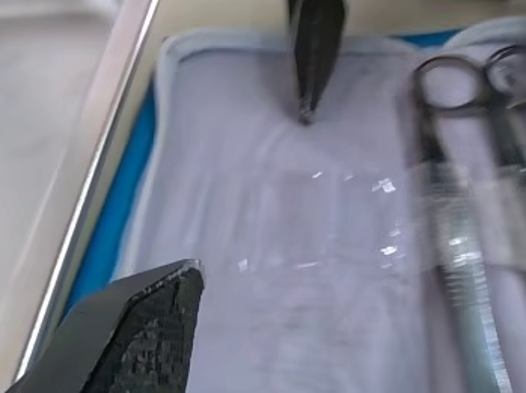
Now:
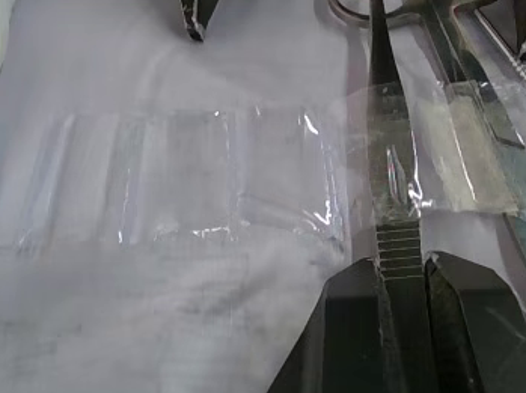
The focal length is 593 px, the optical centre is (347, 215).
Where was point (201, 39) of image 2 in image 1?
[310, 122]
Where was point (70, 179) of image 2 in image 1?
[209, 222]
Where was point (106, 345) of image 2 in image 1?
[230, 344]
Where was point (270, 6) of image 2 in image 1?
[363, 96]
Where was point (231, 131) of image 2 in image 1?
[327, 194]
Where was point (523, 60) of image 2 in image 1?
out of view
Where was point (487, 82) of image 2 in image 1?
out of view
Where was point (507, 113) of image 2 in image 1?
out of view
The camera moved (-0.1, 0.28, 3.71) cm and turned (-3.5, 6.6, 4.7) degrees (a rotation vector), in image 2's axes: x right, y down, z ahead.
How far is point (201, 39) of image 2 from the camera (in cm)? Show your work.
Match in image 1: (310, 122)
Lens distortion: small
With the camera's turn undone = (310, 122) rotated by (3.5, -6.6, -4.7) degrees = (231, 89)
Shift in y = 89 - 39 = 50 px
Pixels from centre = 89 - 215 = -126 px
Depth = (focal length × move down - pixels from centre × move ahead) / shift = (593 × 0.28 - (-126) × 3.71) / 50 = (166.04 - (-467.46)) / 50 = 633.5 / 50 = 12.7 cm
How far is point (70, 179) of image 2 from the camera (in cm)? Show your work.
Match in image 1: (209, 222)
Lens distortion: small
With the camera's turn undone = (209, 222) rotated by (3.5, -6.6, -4.7) degrees = (134, 200)
Shift in x = 134 - 70 = 64 px
Pixels from centre = 134 - 347 = -213 px
Depth = (focal length × move right - pixels from centre × move ahead) / shift = (593 × (-0.1) - (-213) × 3.71) / 64 = (-59.3 - (-790.23)) / 64 = 730.93 / 64 = 11.4 cm
